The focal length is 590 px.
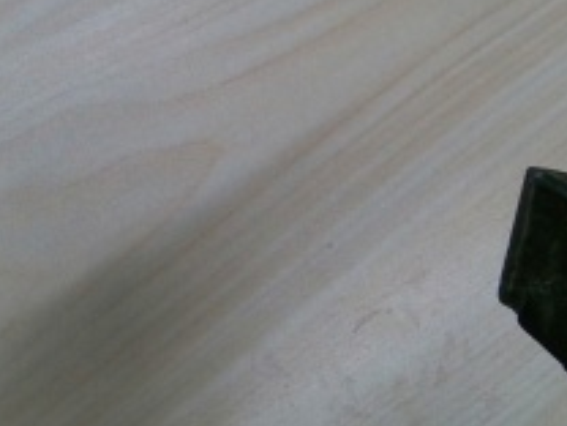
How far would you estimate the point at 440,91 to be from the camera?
0.176m

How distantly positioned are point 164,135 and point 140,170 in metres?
0.011

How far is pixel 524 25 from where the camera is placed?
0.619ft

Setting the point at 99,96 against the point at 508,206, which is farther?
the point at 508,206

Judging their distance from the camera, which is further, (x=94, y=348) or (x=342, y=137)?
(x=342, y=137)

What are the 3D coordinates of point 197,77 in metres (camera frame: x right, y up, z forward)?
(-0.023, 0.036, 0.154)

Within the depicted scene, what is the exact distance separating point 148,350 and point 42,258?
0.110ft

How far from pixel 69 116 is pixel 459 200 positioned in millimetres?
107

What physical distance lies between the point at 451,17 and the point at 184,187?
95mm

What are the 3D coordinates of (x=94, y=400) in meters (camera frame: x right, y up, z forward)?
(-0.044, -0.043, 0.133)

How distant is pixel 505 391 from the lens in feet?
0.546

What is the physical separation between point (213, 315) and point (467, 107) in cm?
9.3

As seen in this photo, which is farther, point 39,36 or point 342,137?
point 342,137

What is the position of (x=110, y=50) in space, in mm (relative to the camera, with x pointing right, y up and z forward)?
(-45, 42, 147)

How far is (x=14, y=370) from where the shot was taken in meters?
0.128

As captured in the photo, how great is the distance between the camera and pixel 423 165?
170 millimetres

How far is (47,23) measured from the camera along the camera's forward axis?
14.3 cm

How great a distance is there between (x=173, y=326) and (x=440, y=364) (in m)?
0.069

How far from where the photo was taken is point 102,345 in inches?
5.34

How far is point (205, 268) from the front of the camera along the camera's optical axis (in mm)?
146

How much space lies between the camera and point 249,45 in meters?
0.160
